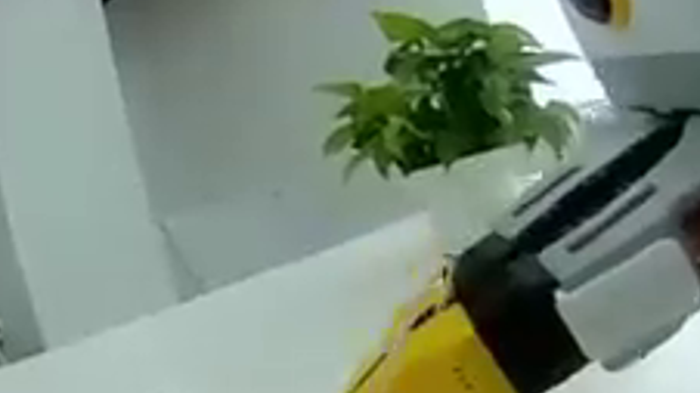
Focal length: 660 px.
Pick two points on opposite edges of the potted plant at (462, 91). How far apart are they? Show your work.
Actual size: about 27.2 cm
Endpoints: (399, 175), (511, 27)
Size in the image = sqrt((511 - 399)^2 + (175 - 27)^2) = 186 px
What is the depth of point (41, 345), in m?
2.53
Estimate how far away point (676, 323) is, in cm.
13.3
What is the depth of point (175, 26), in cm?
371.2
